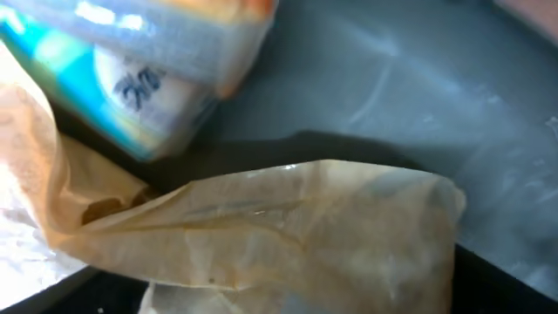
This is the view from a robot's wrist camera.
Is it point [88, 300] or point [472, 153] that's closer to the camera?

Should be point [88, 300].

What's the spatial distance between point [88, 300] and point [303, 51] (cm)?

I'd say 9.0 centimetres.

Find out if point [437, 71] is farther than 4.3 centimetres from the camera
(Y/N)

Y

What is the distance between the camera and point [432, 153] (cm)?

About 9.4 centimetres from the camera.

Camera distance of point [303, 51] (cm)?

I'd say 9.0 centimetres.

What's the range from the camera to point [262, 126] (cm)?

Maybe 9.9 centimetres.

